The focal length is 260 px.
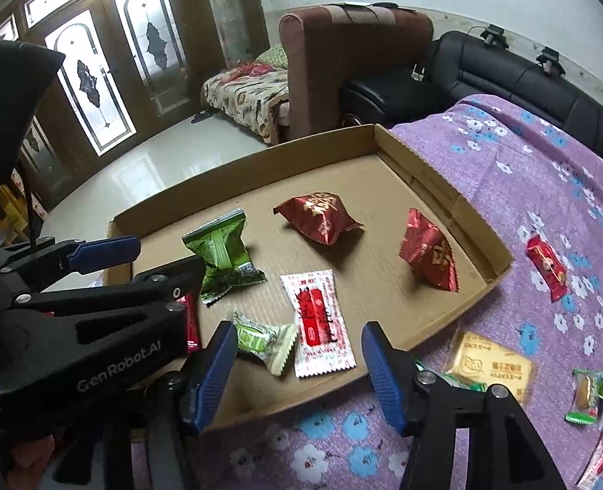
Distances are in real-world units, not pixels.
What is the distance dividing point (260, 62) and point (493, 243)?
2.534 meters

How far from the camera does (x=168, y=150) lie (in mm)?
2052

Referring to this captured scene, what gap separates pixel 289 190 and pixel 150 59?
2.858m

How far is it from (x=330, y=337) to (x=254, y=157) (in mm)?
178

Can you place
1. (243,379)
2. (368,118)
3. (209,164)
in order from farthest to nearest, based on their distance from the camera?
(209,164), (368,118), (243,379)

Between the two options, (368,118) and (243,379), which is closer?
(243,379)

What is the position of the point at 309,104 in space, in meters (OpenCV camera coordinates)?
(0.041, -0.677, 1.138)

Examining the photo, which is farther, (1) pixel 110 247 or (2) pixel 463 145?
(2) pixel 463 145

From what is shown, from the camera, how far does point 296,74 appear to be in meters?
1.052

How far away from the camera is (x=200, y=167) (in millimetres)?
1768

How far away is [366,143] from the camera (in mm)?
274

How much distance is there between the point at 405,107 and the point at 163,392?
1.294 meters

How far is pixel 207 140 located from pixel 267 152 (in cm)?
209.4

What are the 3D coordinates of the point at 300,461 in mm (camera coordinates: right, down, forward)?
(0, 134, 123)

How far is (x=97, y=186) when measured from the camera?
6.452 feet

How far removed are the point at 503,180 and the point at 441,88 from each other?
1225 mm

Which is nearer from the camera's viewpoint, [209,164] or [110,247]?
[110,247]

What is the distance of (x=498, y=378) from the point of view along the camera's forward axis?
0.127 m

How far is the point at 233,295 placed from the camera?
19.3 centimetres

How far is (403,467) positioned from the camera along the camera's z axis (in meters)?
0.112

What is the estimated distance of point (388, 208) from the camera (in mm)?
235

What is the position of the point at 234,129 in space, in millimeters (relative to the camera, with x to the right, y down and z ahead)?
(-569, -991, 2046)

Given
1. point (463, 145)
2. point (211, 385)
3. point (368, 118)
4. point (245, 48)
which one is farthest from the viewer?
point (245, 48)
